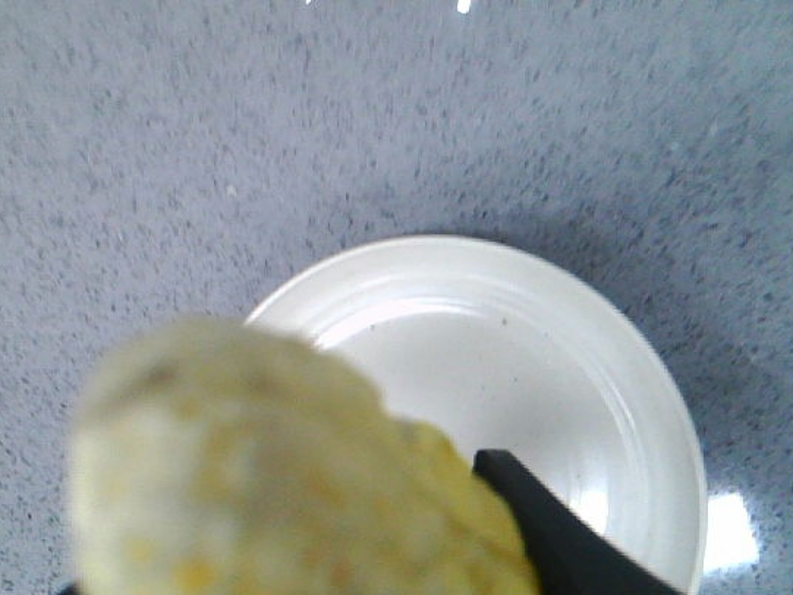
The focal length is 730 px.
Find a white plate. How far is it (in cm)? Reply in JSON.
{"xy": [485, 343], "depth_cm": 30.0}
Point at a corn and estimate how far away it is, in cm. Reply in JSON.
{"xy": [286, 545], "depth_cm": 6.6}
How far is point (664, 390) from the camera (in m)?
0.263
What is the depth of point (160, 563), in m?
0.064
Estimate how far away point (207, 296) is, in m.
0.339
